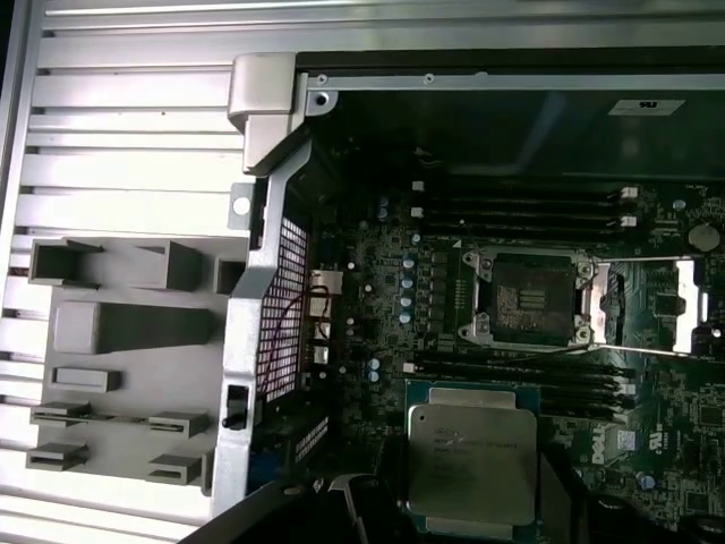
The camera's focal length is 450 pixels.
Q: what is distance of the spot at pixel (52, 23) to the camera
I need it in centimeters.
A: 42.3cm
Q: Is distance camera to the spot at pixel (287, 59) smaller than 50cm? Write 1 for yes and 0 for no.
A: 1
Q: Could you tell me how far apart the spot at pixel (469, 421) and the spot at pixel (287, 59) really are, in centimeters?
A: 17.6cm
